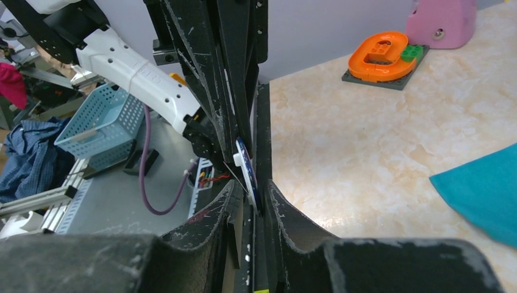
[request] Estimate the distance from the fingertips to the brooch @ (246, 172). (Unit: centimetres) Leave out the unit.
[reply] 2.3
